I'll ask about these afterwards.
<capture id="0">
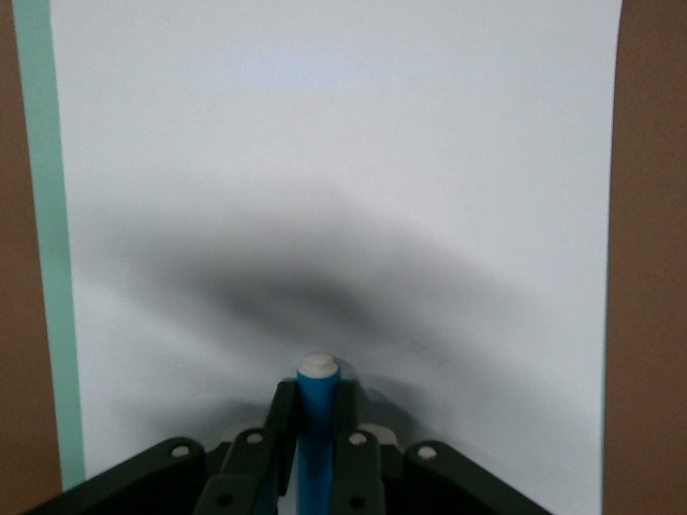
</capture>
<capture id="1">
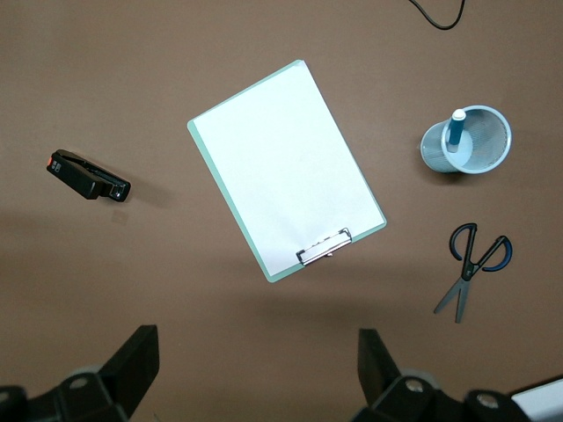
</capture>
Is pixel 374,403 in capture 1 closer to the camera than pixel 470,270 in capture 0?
yes

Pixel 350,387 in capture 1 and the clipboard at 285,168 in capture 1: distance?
388 millimetres

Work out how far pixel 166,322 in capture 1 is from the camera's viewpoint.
602 millimetres

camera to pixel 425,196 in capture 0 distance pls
159 millimetres

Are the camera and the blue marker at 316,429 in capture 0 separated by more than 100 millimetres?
yes

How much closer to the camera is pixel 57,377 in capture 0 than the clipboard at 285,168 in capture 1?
402 millimetres

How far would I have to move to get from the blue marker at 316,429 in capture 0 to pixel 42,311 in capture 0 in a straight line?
117 millimetres

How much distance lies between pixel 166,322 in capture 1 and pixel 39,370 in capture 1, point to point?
270 millimetres

